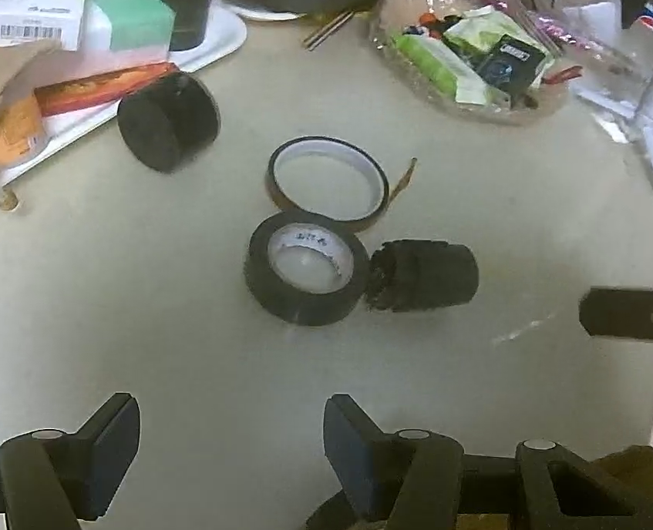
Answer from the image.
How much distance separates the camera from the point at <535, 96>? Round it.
About 22 inches.
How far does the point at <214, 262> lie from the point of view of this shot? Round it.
About 13 inches.
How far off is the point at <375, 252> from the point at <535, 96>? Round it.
About 13 inches.
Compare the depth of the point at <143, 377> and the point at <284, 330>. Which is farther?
The point at <284, 330>.
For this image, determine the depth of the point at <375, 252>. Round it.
About 14 inches.
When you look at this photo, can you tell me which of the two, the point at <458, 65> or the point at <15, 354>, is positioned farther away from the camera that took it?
The point at <458, 65>.
